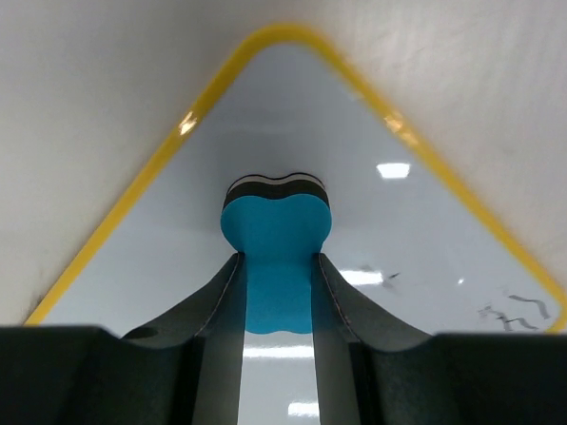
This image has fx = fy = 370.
Tell me how far into the scene the spot at pixel (289, 22) sits, measured from the camera. Round it. 12 cm, roughly.
So how far away from us is the spot at pixel (542, 76) in this picture? Round it. Around 13 cm.
Estimate depth: the blue eraser seen at (276, 220). Round it. Around 13 cm.
Estimate how far from the lens the spot at pixel (211, 19) is. Round it. Roughly 12 cm from the viewpoint.
Figure out whether the spot at pixel (345, 51) or the spot at pixel (66, 206) is nearer the camera. I'd say the spot at pixel (345, 51).
Give me the range from the camera to the spot at pixel (32, 12). Round it. The spot at pixel (32, 12) sits about 12 cm away.
is the camera less than 9 cm away from the spot at pixel (326, 169)
Reply YES or NO. NO
